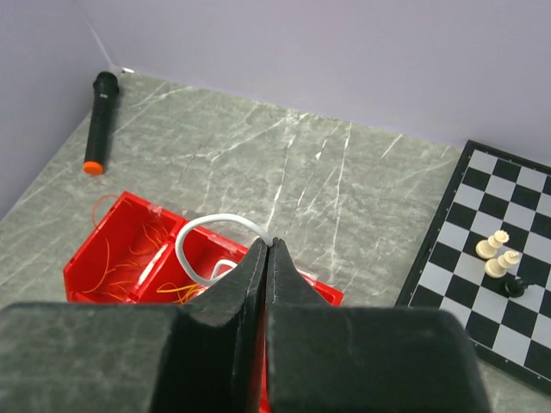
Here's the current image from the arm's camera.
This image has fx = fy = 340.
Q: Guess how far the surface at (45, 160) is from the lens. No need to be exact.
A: It's 0.69m away.
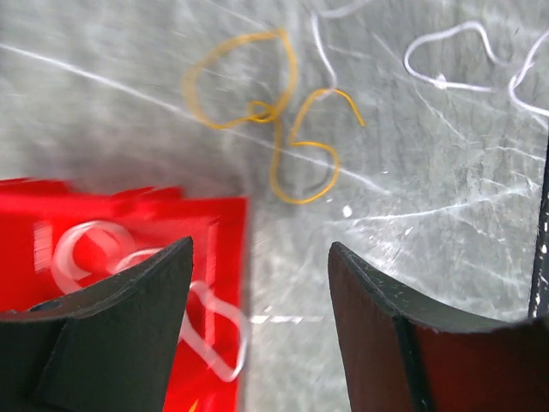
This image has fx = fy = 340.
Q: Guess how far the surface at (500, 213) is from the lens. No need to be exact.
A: It's 0.24m away.
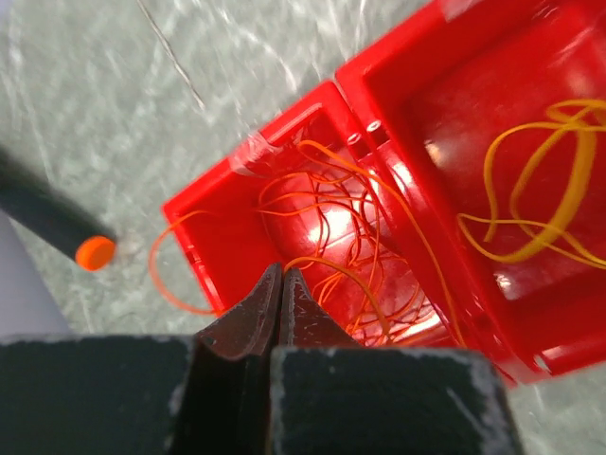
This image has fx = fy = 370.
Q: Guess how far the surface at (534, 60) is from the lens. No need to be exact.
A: It's 0.19m away.
